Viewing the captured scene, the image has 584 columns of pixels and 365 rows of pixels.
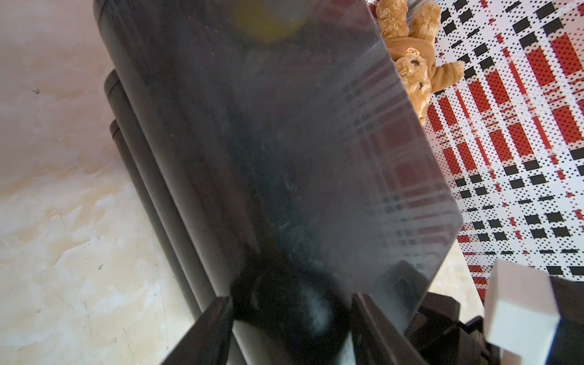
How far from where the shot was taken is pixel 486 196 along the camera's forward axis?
0.579 meters

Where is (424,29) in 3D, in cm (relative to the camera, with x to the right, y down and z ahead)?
(29.7, -32.1, 51.6)

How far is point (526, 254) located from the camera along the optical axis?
1.813ft

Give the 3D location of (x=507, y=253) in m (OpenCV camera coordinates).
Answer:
(0.524, 0.161, 0.578)

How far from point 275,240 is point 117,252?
191 mm

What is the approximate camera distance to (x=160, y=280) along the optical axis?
8.54 inches

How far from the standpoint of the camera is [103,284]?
7.63 inches

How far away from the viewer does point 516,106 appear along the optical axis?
49.8cm

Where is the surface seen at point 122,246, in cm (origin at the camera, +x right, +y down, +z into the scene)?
(-15.1, 5.3, 20.6)

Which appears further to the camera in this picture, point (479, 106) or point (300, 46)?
point (479, 106)

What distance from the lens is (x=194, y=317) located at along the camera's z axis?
204mm

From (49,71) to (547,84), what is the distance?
770 mm

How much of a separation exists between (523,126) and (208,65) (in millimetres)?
667

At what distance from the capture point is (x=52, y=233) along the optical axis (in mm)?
183

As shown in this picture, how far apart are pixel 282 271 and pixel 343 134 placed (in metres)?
0.083

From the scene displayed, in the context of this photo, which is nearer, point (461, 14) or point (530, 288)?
point (530, 288)

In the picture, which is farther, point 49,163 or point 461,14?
point 461,14

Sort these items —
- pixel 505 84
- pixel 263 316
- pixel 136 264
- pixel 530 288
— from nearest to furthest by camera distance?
pixel 263 316, pixel 530 288, pixel 136 264, pixel 505 84

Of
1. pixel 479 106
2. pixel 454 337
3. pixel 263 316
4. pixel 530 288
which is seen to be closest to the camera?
pixel 263 316

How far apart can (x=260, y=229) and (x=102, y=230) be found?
19.2cm

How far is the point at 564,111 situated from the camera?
0.451 m

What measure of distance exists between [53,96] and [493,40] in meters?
0.742

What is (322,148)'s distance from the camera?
4.84 inches
